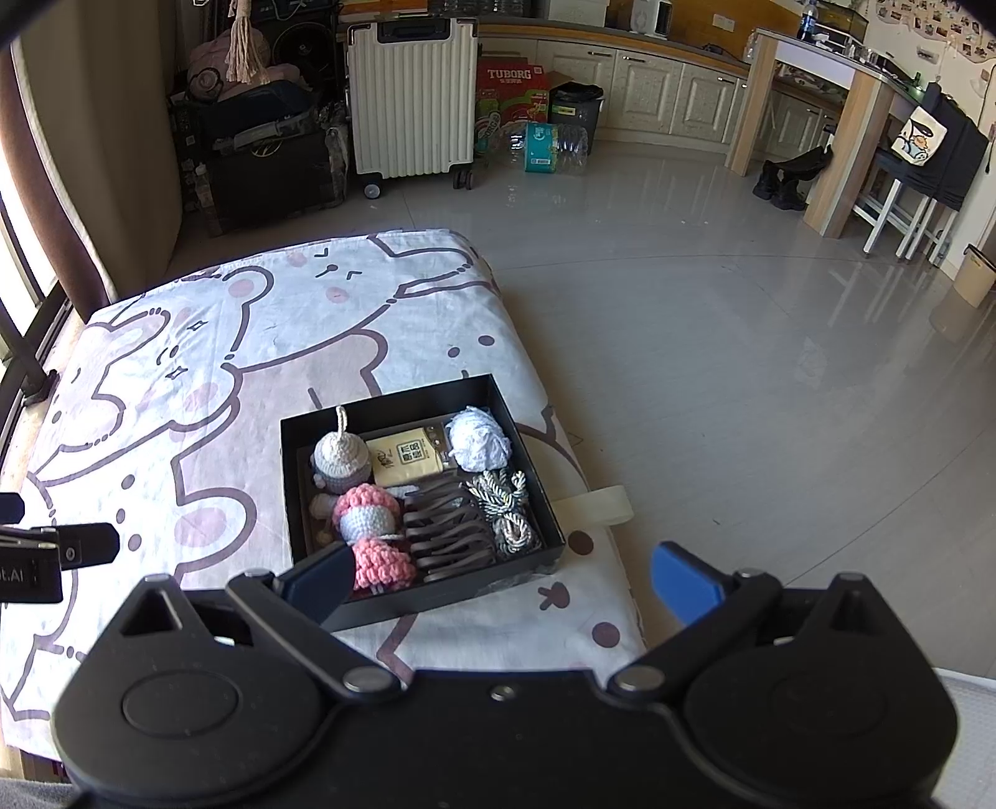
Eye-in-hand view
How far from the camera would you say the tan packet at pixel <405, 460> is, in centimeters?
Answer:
41 cm.
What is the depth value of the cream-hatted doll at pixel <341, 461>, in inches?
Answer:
14 in.
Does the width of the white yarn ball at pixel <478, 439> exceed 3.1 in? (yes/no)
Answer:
No.
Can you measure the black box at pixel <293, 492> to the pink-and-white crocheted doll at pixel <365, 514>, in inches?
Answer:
3 in.
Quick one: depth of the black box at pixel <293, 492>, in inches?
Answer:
14 in.
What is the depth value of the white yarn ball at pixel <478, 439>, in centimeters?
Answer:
39 cm.
